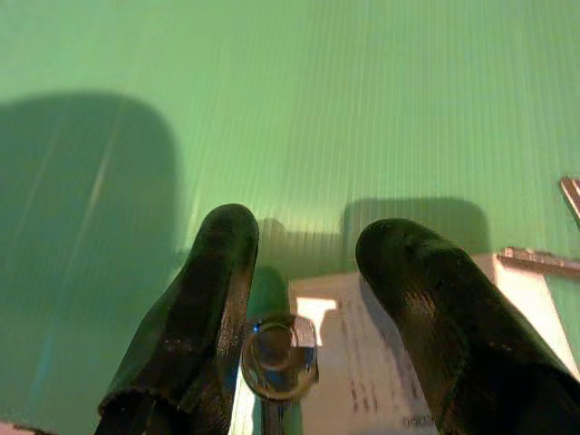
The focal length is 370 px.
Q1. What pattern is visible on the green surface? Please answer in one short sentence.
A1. The green surface has a pattern of fine parallel lines.

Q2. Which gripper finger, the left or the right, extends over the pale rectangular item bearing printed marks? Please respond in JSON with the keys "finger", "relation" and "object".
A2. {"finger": "right", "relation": "over", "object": "pale rectangular item"}

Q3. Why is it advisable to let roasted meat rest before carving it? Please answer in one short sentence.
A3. Resting helps the meat retain more of its juices when it is carved.

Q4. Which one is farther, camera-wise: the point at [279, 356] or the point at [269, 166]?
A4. the point at [269, 166]

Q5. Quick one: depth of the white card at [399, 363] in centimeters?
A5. ~10 centimetres

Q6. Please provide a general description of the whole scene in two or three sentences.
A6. Two dark gripper fingers reach into view above a green surface, with a shiny, transparent-looking round object between them. A pale rectangular item with printed marks lies beneath the gripper, and narrow metallic-looking pieces are visible at the right edge. Soft shadows fall across the surface.

